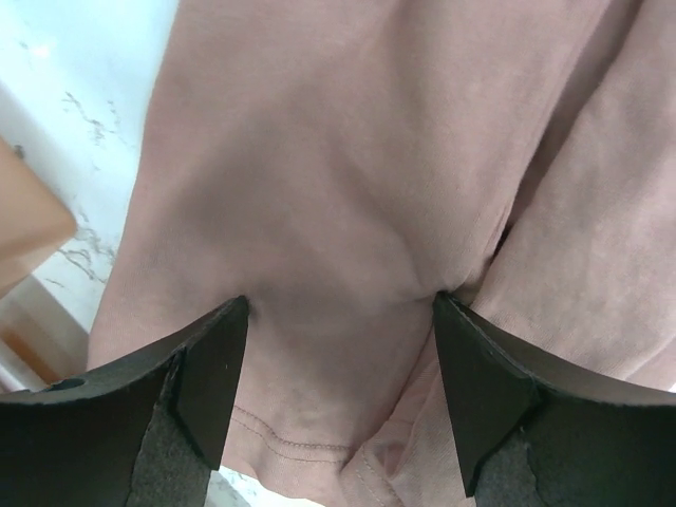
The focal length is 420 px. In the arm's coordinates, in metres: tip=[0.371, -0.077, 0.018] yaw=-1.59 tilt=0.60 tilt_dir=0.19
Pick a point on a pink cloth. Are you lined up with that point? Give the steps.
Pink cloth: at (341, 148)
Spot straight below the gripper: (340, 302)
Gap right in the picture ≈ 0.000 m
Gap up in the picture ≈ 0.055 m
Picture right, in the arm's axes = (cos(yaw), sin(yaw)) = (cos(-1.59), sin(-1.59)) = (-0.019, -1.000)
Picture up, in the arm's axes = (-sin(yaw), cos(yaw)) = (1.000, -0.019)
Move = gap right · picture right + gap up · picture up = 0.000 · (-0.019, -1.000) + 0.055 · (1.000, -0.019) = (0.055, -0.001) m
Goal = tip + move = (0.371, -0.077) + (0.055, -0.001) = (0.426, -0.078) m
Length of the move = √(0.055² + (-0.001)²) = 0.055 m
Lined up (within 0.02 m)? 0.055 ≥ 0.02, so no
